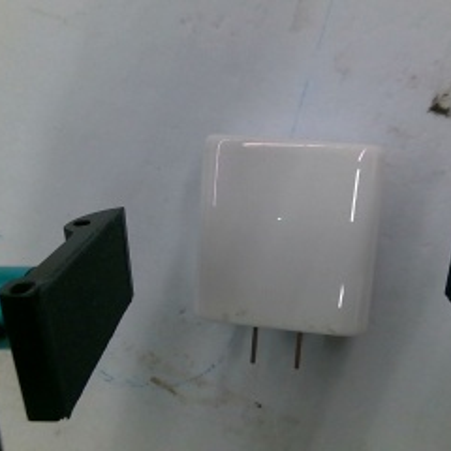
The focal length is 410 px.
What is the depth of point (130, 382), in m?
0.141
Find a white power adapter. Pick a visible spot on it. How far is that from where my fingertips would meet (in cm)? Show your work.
Where the fingertips would meet: at (288, 252), depth ≈ 11.4 cm
White power adapter: at (290, 192), depth ≈ 10.3 cm
Ahead = object depth - fingertip depth = 10.3 - 11.4 = -1.1 cm
Right of the fingertips ≈ 0.0 cm
Down from the fingertips ≈ -1.6 cm
Straight-line distance = √(ahead² + right² + down²) = √((-1.1)² + 0.0² + (-1.6)²) = 1.9 cm
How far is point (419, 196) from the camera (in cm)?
12.4
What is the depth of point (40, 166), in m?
0.135
